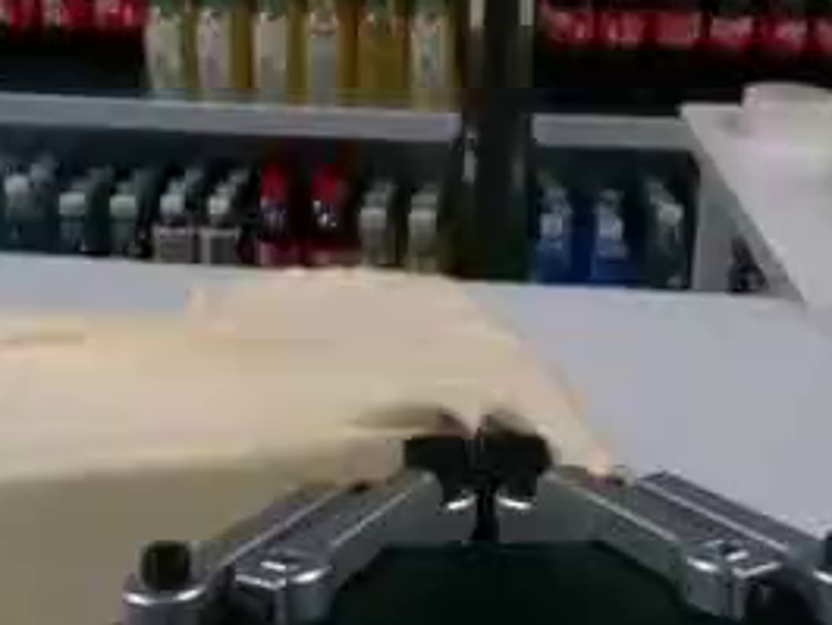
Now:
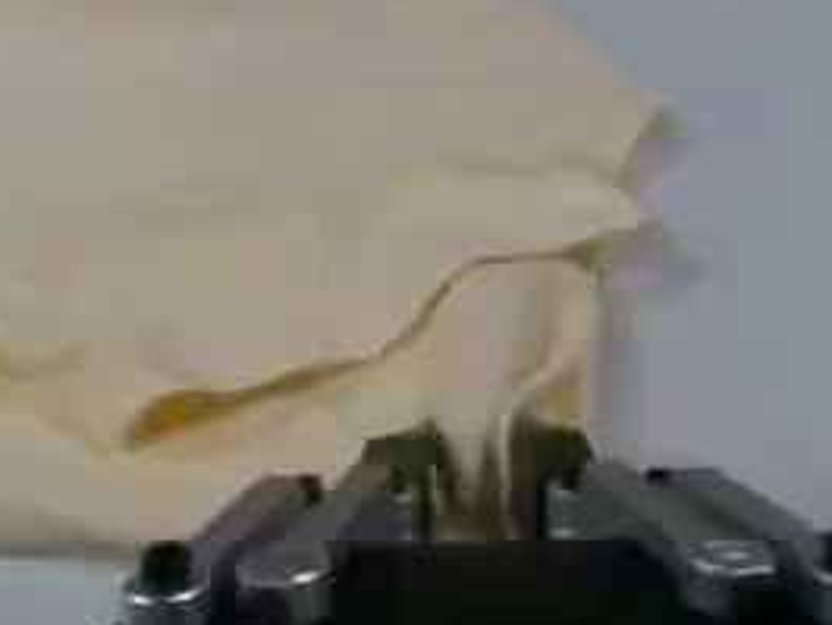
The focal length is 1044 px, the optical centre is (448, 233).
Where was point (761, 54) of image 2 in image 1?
[787, 430]
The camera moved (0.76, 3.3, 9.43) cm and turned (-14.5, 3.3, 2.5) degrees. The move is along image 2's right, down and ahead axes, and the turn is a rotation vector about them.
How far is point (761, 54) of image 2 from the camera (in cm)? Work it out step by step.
In image 1: (787, 430)
Lens distortion: small
With the camera's turn undone = (787, 430) rotated by (14.5, -3.3, -2.5) degrees = (720, 149)
Disparity in y = 149 - 54 = 95 px
Pixels from centre = 149 - 233 = -84 px
Depth = (focal length * move down - pixels from centre * move ahead) / disparity = (1044 * 3.3 - (-84) * 9.43) / 95 = (3445.2 - (-792.12)) / 95 = 4237.32 / 95 = 44.6 cm
